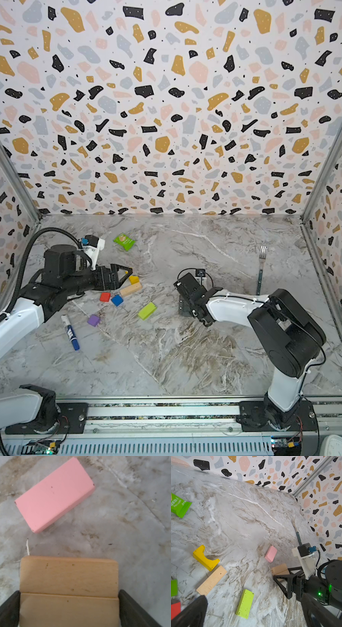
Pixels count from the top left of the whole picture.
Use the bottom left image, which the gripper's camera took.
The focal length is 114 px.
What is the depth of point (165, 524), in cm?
9.9
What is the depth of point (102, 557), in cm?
10.0
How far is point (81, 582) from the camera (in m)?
0.084
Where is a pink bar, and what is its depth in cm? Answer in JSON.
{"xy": [55, 495], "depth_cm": 9.0}
